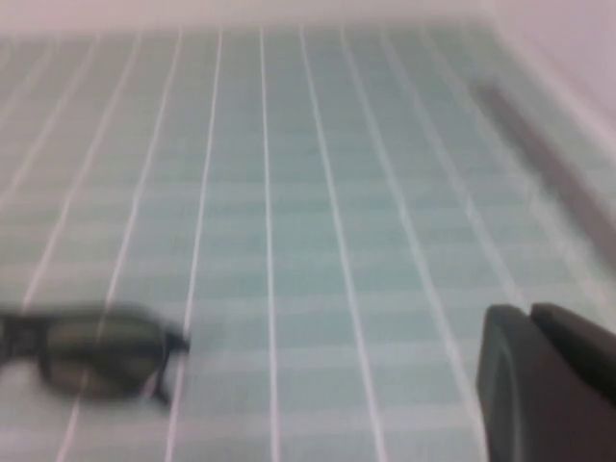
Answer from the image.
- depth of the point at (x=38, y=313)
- 33.8 centimetres
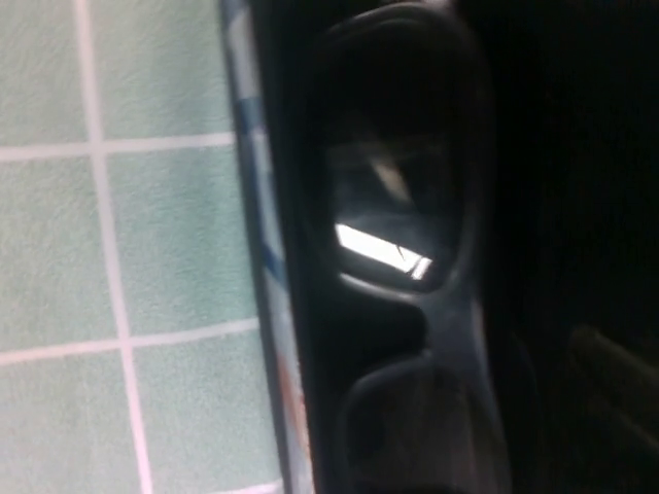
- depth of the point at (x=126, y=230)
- 15.7 centimetres
